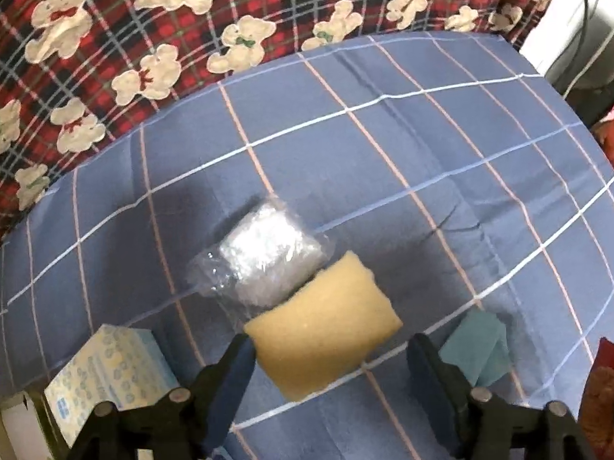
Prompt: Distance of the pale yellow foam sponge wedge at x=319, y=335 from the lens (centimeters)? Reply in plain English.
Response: The pale yellow foam sponge wedge at x=319, y=335 has a depth from the camera of 11.4 cm.

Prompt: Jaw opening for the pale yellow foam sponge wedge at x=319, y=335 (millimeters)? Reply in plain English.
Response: The physical width of the pale yellow foam sponge wedge at x=319, y=335 comes out to 41 mm.

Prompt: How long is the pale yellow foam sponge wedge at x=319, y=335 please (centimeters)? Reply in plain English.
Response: The length of the pale yellow foam sponge wedge at x=319, y=335 is about 6.0 cm.

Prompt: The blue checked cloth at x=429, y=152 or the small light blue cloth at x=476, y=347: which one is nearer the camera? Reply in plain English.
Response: Looking at the blue checked cloth at x=429, y=152 and the small light blue cloth at x=476, y=347, what sits nearer the lens is the small light blue cloth.

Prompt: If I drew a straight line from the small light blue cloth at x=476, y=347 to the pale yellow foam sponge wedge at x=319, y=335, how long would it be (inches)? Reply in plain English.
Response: The straight-line distance between the small light blue cloth at x=476, y=347 and the pale yellow foam sponge wedge at x=319, y=335 is 4.0 in.

